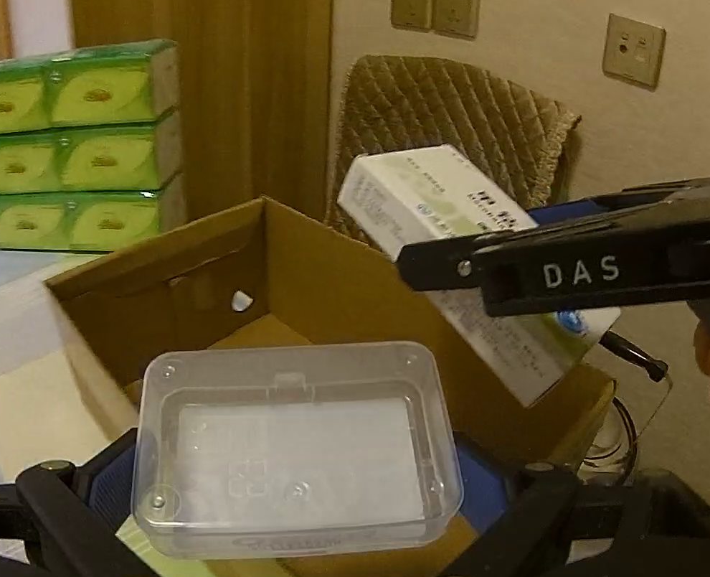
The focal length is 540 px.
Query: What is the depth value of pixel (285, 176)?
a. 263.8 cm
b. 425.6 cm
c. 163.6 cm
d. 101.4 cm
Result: d. 101.4 cm
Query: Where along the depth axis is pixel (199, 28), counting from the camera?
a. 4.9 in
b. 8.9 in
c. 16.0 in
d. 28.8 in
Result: d. 28.8 in
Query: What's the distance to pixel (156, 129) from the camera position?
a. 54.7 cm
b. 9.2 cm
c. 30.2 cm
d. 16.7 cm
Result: a. 54.7 cm
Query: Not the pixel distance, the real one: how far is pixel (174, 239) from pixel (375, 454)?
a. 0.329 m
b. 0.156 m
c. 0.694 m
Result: a. 0.329 m
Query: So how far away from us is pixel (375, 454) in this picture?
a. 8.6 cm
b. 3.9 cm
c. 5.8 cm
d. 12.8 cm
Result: d. 12.8 cm
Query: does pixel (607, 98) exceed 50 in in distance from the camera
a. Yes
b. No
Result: b. No
